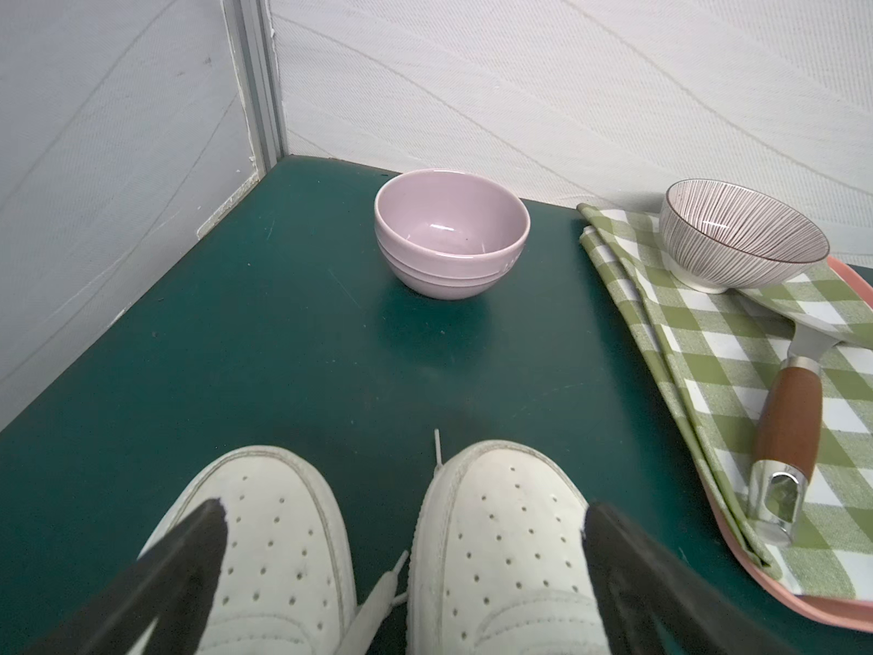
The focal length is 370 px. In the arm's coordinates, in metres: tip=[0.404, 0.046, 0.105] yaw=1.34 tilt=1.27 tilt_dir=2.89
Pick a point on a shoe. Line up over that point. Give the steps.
Shoe: pixel (283, 603)
Going straight down, the gripper lands at: (396, 604)
Error right in the picture ≈ -0.040 m
Error up in the picture ≈ -0.006 m
Picture right, in the arm's axes = (cos(yaw), sin(yaw)) = (cos(1.34), sin(1.34)) = (0.229, 0.973)
Picture up, in the arm's axes = (-sin(yaw), cos(yaw)) = (-0.973, 0.229)
Move = error right × picture right + error up × picture up = -0.040 × (0.229, 0.973) + (-0.006) × (-0.973, 0.229) = (-0.003, -0.040) m
Target = tip + move = (0.404, 0.046) + (-0.003, -0.040) = (0.401, 0.006) m
Length of the move = √((-0.003)² + (-0.040)²) = 0.040 m
Lined up already (within 0.02 m)? 0.040 ≥ 0.02, so no
